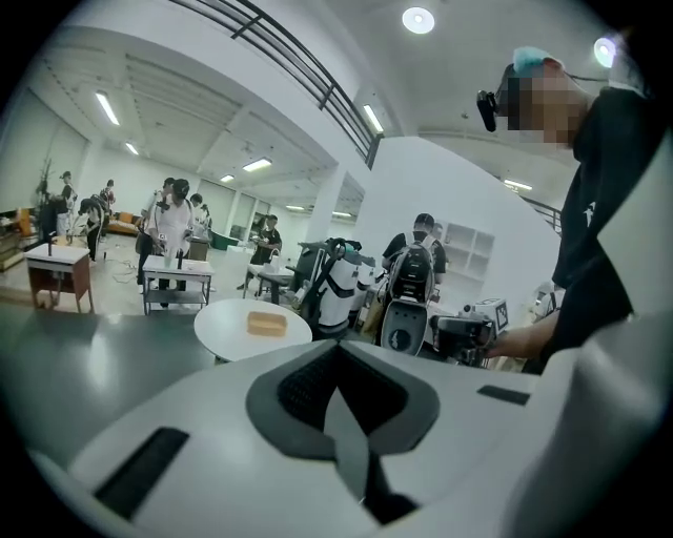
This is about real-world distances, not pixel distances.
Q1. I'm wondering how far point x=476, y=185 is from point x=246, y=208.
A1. 24.6 feet.

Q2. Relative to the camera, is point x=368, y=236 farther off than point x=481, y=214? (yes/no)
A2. Yes.

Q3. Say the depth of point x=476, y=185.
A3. 6.2 feet.

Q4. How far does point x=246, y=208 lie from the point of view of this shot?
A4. 19.9 feet.

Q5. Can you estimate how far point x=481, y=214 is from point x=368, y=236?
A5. 6.3 feet.

